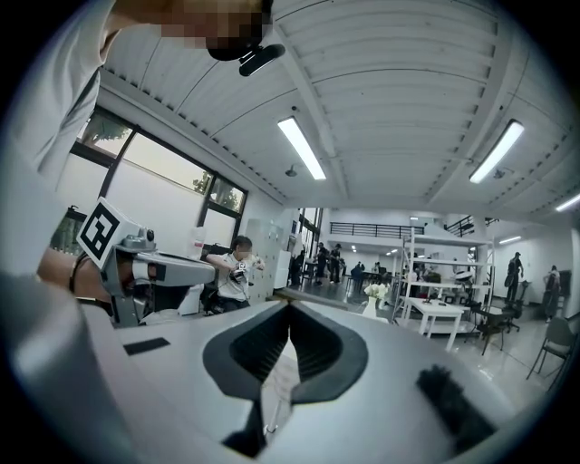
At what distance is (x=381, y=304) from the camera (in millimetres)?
2950

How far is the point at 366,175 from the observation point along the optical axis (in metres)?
2.357

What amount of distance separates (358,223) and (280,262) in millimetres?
2869

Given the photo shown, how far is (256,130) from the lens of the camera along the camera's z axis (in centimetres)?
173.6

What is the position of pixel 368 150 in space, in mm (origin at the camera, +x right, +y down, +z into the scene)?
(1171, -1277, 1763)

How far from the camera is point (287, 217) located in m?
4.336

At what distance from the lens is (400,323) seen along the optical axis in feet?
6.329

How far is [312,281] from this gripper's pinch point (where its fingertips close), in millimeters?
4589

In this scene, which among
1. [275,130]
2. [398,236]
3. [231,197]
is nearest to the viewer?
[275,130]

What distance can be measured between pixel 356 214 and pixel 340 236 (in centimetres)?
94.2

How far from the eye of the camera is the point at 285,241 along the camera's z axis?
13.081ft

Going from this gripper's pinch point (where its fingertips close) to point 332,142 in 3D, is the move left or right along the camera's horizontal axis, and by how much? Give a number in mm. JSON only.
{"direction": "right", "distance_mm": 553}

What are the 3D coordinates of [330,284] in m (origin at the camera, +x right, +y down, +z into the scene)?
(1.259, 1.714, 4.325)

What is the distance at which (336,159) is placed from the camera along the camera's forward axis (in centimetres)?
193.0

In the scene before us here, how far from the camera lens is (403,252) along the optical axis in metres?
2.456

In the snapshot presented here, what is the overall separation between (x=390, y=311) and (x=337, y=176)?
334.1 centimetres

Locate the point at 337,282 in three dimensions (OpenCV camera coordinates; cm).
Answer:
(147.5, 162.3, 422.3)

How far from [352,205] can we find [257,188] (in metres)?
2.401

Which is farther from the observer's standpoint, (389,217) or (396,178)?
(389,217)

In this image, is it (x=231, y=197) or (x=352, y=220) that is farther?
(x=352, y=220)

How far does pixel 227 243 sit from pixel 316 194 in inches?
101.28

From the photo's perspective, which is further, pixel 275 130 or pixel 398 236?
pixel 398 236

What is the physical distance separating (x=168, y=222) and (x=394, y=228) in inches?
226.09

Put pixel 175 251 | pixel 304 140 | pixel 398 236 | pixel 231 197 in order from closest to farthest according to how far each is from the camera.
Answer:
pixel 304 140 → pixel 175 251 → pixel 231 197 → pixel 398 236

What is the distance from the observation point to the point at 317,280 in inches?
166.42

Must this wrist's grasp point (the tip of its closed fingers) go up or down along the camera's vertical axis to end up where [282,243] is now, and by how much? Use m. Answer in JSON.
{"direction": "down", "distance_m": 0.225}

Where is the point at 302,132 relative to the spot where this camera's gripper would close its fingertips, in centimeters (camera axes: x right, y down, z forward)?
(11.2, -117.8, 121.4)
